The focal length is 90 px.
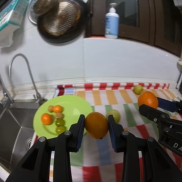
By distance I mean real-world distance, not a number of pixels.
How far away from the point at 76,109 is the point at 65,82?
165 mm

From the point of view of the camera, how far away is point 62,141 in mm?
61

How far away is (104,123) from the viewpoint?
101 mm

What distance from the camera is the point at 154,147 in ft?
0.145

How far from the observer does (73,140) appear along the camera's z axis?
0.068 metres

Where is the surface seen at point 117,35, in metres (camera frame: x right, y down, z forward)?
(0.116, -0.254, 0.321)

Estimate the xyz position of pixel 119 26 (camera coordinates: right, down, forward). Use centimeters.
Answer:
(13.6, -33.4, 32.9)

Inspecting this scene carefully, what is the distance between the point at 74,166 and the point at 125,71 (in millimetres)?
439

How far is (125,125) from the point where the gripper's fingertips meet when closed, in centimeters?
17.8

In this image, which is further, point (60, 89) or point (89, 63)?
point (60, 89)

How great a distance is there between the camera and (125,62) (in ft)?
1.228

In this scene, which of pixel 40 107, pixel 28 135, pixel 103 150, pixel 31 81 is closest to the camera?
pixel 103 150

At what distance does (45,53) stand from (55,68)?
94mm

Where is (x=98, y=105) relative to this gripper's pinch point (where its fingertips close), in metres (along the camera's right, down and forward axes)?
(0.023, 0.016, 0.211)

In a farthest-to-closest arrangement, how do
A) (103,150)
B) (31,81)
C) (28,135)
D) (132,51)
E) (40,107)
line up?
1. (31,81)
2. (132,51)
3. (40,107)
4. (28,135)
5. (103,150)

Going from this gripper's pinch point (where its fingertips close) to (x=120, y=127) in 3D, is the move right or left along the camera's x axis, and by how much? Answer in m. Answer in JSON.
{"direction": "right", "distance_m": 0.023}

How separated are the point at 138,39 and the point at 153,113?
0.447 metres

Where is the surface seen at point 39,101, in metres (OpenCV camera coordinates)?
(-0.238, 0.044, 0.346)

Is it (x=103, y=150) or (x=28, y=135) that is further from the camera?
(x=28, y=135)

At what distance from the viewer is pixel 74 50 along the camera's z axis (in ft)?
1.121

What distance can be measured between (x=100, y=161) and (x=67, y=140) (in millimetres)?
168

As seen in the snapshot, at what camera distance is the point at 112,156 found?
169 millimetres

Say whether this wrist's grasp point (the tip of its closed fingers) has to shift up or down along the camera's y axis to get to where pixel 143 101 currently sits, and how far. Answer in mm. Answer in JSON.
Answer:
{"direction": "up", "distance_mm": 25}

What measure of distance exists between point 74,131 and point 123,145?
0.158ft

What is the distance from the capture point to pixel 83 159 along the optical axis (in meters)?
0.168

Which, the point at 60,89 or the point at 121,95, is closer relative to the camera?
the point at 121,95

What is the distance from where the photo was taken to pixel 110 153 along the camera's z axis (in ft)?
0.587
